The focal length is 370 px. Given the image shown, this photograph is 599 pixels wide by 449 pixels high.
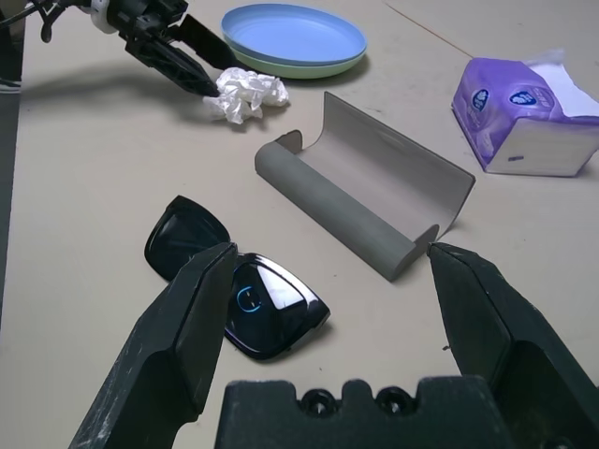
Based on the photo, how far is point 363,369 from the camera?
209 mm

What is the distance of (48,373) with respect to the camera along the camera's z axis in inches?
7.51

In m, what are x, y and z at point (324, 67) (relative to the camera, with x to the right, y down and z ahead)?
(0.034, -0.179, 0.421)

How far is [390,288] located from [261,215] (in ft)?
0.360

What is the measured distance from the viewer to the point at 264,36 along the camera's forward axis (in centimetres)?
50.0

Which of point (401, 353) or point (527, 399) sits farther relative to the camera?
point (401, 353)

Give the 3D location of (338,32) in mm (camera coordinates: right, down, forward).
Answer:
(63, -273, 522)

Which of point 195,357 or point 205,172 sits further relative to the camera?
point 205,172

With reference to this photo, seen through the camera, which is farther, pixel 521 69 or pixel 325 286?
pixel 521 69

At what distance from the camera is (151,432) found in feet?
0.237

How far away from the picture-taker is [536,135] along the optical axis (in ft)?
1.048

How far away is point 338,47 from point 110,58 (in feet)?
0.952

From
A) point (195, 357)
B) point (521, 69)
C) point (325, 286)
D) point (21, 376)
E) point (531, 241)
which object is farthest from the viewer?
point (521, 69)

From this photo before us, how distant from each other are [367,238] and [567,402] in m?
0.193

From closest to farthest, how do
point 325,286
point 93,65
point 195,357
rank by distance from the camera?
point 195,357 < point 325,286 < point 93,65

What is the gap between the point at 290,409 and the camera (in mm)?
58

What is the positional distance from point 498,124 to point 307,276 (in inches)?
9.05

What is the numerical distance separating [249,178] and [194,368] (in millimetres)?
243

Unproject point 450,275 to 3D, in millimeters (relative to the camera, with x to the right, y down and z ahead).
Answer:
(45, 15, 105)

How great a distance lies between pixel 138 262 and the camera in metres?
0.245

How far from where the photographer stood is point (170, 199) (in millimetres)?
288

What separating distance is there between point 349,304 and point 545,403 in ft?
0.556

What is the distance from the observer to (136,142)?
1.093ft
